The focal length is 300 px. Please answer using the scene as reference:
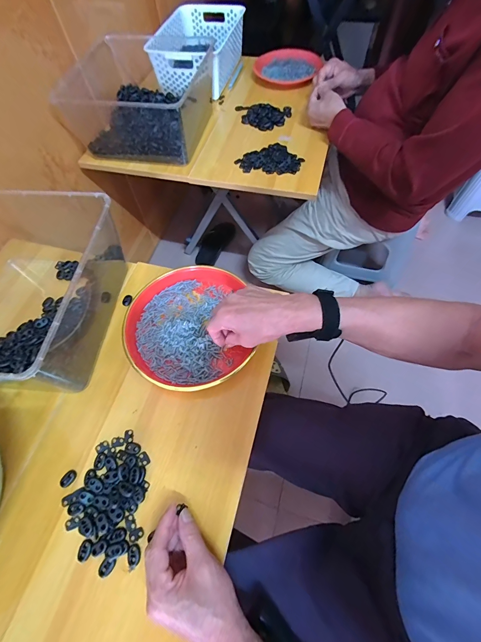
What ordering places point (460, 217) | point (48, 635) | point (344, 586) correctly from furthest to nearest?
point (460, 217)
point (344, 586)
point (48, 635)

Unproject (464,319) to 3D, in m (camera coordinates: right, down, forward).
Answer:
(0.253, -0.002, 0.341)

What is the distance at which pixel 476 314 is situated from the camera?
34.4cm

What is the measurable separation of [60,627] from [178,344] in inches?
13.80

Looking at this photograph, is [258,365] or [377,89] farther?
[377,89]

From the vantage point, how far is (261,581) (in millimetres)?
382

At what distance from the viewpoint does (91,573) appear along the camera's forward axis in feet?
1.185

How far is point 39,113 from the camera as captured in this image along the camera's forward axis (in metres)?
0.630

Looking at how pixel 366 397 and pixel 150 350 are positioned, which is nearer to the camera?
pixel 150 350

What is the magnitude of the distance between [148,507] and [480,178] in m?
1.374

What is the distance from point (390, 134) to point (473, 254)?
0.767m

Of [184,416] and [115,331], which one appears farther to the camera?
[115,331]

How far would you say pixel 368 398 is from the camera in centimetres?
84.4

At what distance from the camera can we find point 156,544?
1.051 ft

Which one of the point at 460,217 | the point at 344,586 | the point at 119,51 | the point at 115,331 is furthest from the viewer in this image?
the point at 460,217

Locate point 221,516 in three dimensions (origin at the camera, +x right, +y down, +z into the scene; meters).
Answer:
(-0.024, 0.246, 0.381)

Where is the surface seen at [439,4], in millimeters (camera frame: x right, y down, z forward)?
(485, -772, 735)

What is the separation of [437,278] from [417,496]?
38.29 inches

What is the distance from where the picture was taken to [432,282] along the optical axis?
109.2 centimetres

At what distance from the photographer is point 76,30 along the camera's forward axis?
66.3cm

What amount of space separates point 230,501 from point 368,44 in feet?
7.162

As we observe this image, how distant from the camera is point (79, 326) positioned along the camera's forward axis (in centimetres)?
42.5

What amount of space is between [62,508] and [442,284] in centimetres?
123.7
